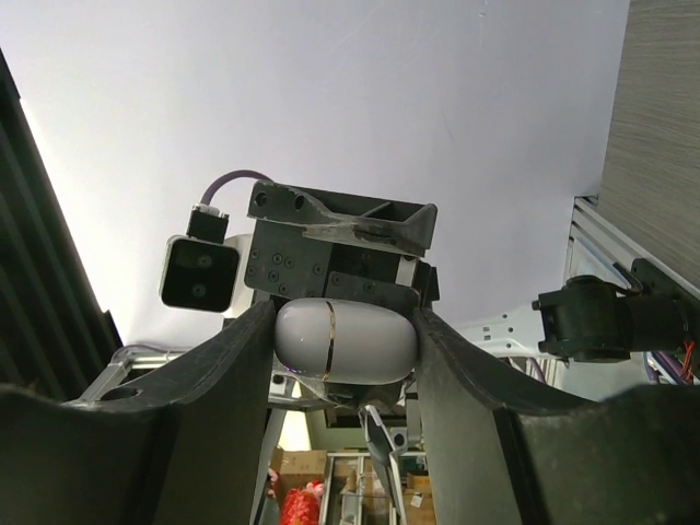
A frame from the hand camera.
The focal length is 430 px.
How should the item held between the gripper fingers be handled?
Gently, with a light but secure grip.

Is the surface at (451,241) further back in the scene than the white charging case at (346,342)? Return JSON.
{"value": true}

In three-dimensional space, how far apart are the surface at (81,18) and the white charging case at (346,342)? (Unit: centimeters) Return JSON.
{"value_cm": 76.2}

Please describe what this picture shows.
Dark gripper fingers hold a small object in front of robotic equipment, with a pale surface, metal framing and cardboard boxes also in view.

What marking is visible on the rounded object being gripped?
A thin gold-coloured line runs around it.

